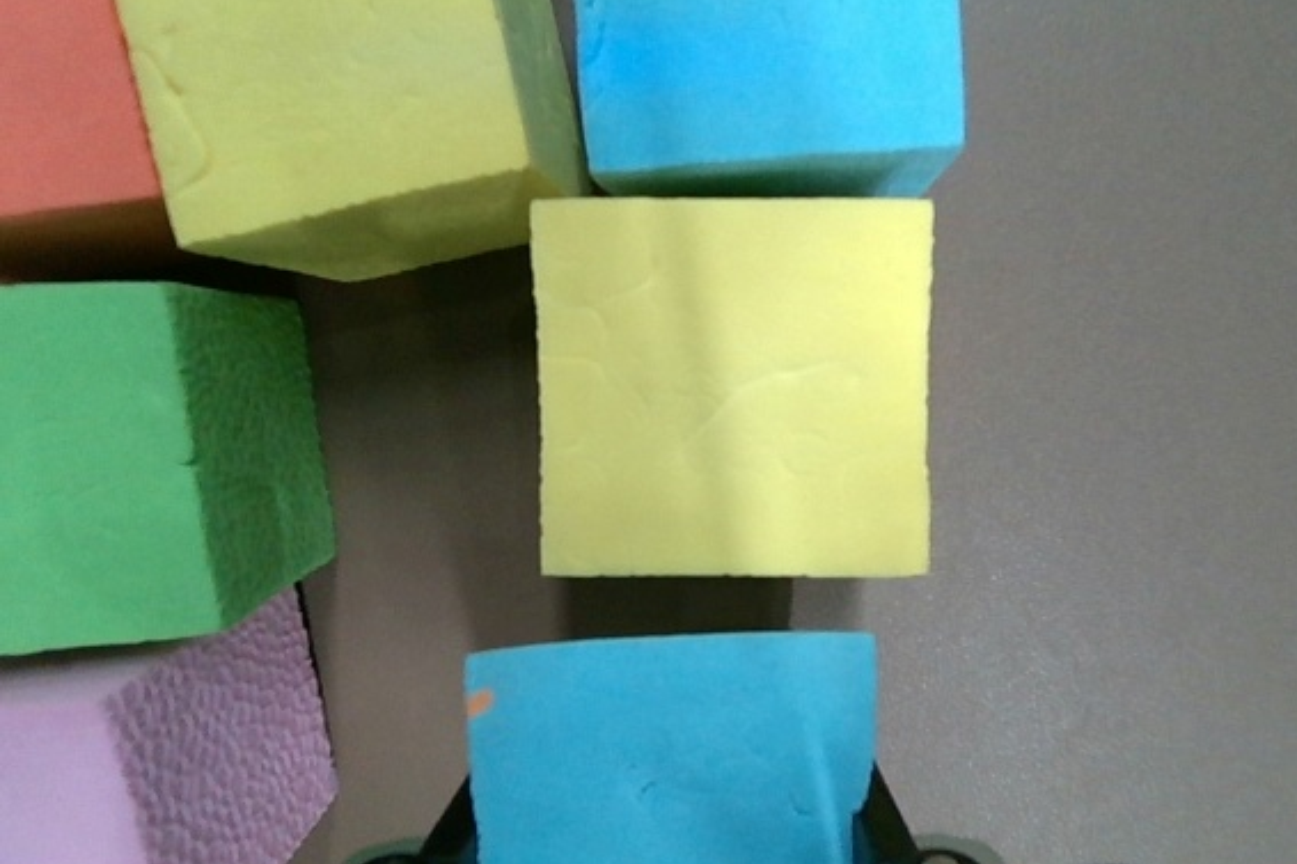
[request] Does the yellow block at (736,340) fit in 27 mm of space side to side?
[reply] No
[request] distance from camera to the yellow block at (736,340)? Reply in plain English.
[reply] Depth: 138 mm.
[request] What is the depth value of the green block at (166,505)? Reply in plain English.
[reply] The green block at (166,505) sits about 144 mm away.
[request] What depth does the camera see the pink block at (166,773) at? Reply in plain English.
[reply] I'd estimate 154 mm.
